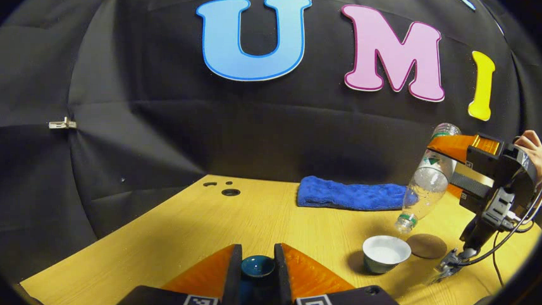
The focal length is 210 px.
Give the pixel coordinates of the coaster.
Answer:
(427,246)

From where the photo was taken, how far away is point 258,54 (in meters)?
0.499

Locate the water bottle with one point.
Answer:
(425, 187)

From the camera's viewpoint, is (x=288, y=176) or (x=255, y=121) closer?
(x=255, y=121)

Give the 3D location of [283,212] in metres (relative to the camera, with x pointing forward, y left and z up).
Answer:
(0.470, -0.031, -0.164)

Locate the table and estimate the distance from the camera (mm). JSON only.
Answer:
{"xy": [177, 231], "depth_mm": 328}

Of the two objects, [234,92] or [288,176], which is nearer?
[234,92]

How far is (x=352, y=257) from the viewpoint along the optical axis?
0.913ft

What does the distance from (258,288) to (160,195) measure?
687mm

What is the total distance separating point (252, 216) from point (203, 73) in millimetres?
470

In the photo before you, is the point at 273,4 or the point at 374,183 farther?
the point at 374,183

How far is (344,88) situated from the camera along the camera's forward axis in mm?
513

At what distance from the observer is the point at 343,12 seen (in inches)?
16.68

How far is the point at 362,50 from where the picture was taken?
0.460 metres

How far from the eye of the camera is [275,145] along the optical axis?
0.618 meters

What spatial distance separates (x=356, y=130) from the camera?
55.5cm

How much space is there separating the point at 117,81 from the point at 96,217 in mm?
550

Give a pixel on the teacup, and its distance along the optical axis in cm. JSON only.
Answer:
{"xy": [386, 252], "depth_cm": 23.9}

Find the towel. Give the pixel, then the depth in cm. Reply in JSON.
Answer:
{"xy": [351, 195], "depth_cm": 52.9}

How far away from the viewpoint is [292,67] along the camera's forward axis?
50.3 cm

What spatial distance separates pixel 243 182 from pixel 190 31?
59.5 cm

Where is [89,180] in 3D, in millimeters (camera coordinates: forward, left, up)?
(469, 603, -107)
